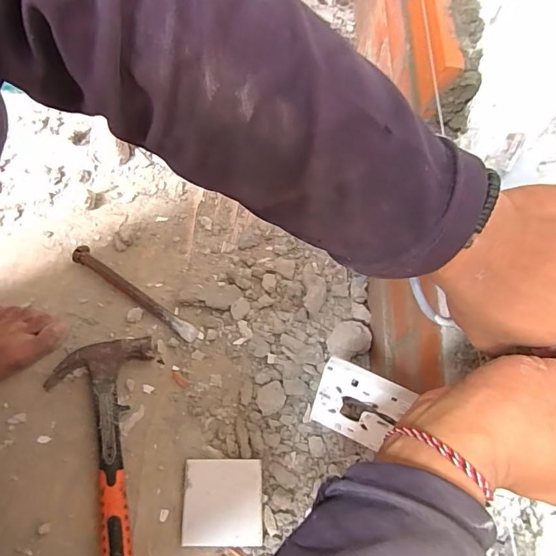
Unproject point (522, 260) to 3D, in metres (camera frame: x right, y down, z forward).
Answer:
(0.122, -0.008, 0.232)

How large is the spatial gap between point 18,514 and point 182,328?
26.9 centimetres

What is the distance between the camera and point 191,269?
61.1 cm

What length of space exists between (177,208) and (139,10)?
0.51 meters

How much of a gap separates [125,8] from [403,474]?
22.2cm

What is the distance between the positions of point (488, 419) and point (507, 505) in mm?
145

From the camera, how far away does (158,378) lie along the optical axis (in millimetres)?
525

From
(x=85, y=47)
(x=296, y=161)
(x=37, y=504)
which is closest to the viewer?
(x=85, y=47)

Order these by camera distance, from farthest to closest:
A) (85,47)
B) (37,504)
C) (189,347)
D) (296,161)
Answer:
(189,347), (37,504), (296,161), (85,47)

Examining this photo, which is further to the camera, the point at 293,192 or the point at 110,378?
the point at 110,378

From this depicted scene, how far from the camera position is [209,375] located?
1.752ft

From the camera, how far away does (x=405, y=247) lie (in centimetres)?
22.3

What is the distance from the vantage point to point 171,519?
0.45 meters

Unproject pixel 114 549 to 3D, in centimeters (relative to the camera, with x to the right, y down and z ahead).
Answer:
(-16.3, 27.0, 40.8)

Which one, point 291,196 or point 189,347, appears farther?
point 189,347

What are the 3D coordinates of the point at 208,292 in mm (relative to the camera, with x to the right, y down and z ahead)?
(-95, 21, 578)

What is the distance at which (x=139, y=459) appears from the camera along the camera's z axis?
47.7cm

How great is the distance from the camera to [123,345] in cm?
51.2

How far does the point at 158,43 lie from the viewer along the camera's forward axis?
0.575 feet

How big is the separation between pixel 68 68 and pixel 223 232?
1.540 ft

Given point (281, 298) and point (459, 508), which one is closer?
point (459, 508)

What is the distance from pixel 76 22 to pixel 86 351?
0.41 m

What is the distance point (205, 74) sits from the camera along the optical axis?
0.18 metres
